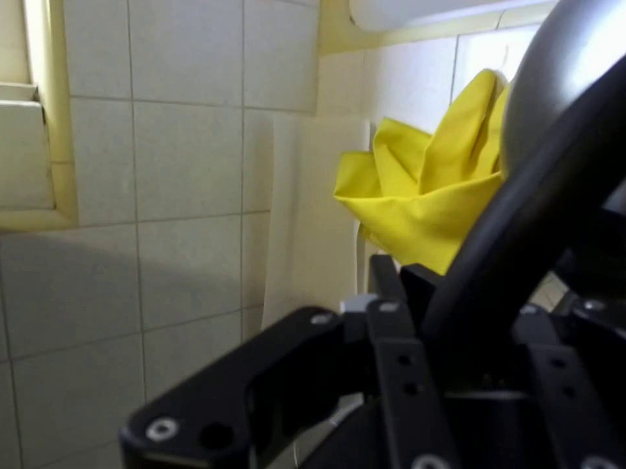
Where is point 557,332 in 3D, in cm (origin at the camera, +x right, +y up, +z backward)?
(5.8, -2.4, -11.5)

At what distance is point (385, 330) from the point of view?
0.374ft

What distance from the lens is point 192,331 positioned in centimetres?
50.2

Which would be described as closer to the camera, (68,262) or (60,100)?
(60,100)

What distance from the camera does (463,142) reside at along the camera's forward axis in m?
0.359

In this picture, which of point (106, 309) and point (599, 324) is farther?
point (106, 309)

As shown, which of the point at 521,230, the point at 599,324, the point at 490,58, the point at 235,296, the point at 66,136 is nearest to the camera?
the point at 521,230

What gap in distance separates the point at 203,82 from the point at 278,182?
12.9cm

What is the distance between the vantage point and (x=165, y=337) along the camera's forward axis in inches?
19.06

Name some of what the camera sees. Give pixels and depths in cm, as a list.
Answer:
- black arched handle [574, 157]: 9.1 cm

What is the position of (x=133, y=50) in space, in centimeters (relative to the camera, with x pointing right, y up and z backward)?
(-15.5, 15.9, -41.1)

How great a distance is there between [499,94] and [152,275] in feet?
1.129

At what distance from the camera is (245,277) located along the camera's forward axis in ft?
1.728

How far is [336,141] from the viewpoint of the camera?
0.503m

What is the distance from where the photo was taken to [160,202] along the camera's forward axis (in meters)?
0.452

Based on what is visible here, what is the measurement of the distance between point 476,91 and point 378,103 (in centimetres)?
12.1

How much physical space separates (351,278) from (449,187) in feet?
0.584

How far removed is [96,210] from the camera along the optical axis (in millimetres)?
419
